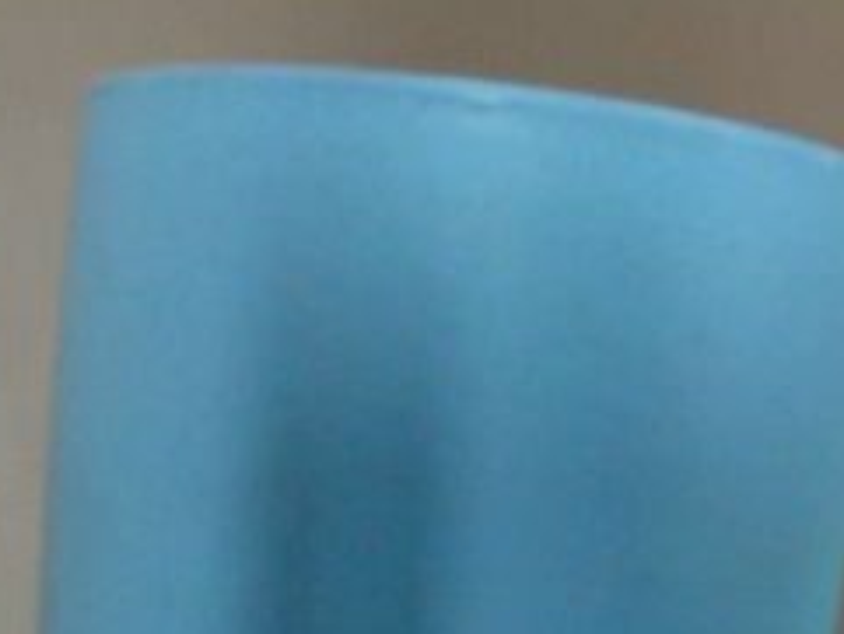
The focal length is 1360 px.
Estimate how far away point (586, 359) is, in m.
0.093
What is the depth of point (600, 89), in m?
0.452
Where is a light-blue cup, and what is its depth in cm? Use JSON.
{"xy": [460, 411], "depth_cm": 9.2}
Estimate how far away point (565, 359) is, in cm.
9.2
